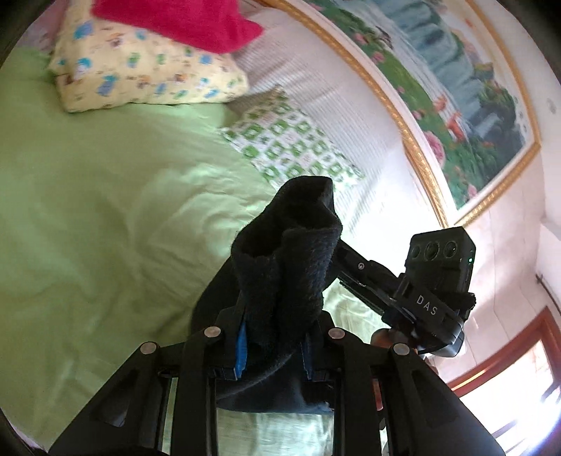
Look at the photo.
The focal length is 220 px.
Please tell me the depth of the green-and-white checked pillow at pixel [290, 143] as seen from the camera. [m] 0.505
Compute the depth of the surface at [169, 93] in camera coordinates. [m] 0.320
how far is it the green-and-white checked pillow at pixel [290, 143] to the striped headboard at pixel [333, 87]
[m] 0.218
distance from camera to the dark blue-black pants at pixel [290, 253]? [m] 0.082
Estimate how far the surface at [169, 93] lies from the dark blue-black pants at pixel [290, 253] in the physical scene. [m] 0.430
